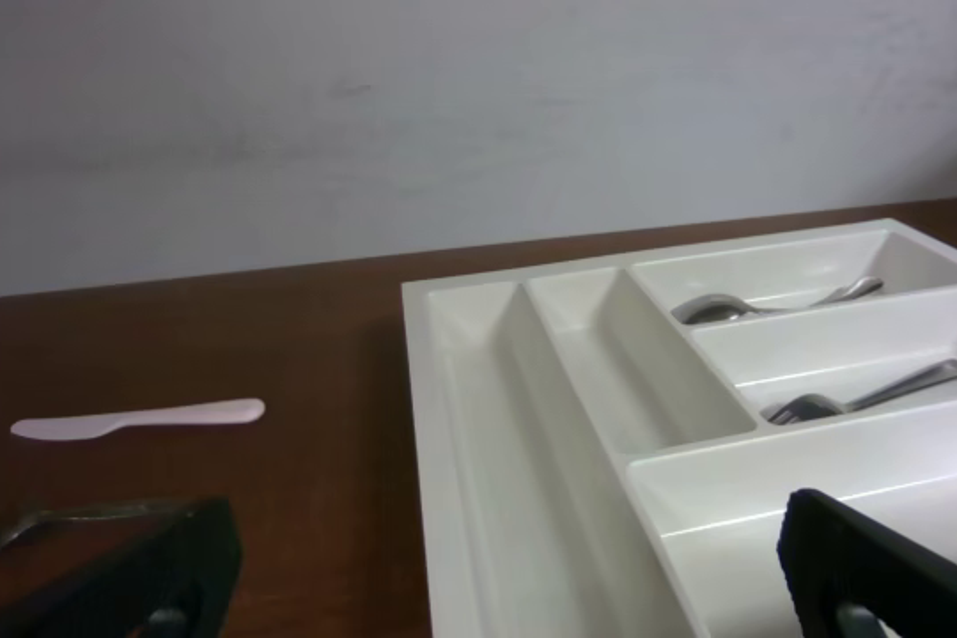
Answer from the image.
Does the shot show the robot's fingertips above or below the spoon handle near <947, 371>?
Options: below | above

below

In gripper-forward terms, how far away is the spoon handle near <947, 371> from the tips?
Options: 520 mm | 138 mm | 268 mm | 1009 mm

268 mm

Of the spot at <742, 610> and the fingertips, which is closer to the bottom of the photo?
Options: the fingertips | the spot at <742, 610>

the spot at <742, 610>

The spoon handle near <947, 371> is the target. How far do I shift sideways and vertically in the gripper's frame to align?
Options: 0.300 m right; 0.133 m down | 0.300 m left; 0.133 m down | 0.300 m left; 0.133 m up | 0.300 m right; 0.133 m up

0.300 m right; 0.133 m down

